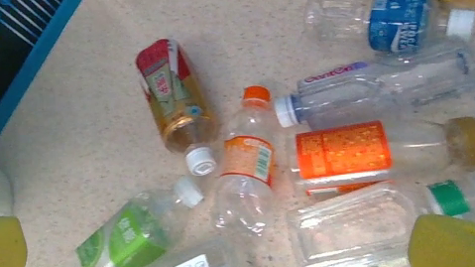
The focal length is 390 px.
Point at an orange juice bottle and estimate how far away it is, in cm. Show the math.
Pixel: (184, 119)
Edge pixels: (154, 119), (204, 98)
Apparent span = √((204 - 154)² + (119 - 98)²) = 54 px
Actual span ≈ 6.1 cm
Distance from the camera = focal length · actual span / apparent span = 390 · 6.1 / 54 = 44.1 cm
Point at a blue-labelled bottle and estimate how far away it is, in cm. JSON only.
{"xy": [399, 22], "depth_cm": 37.3}
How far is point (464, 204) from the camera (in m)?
0.283
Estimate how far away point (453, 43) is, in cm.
35.1
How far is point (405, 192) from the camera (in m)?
0.315
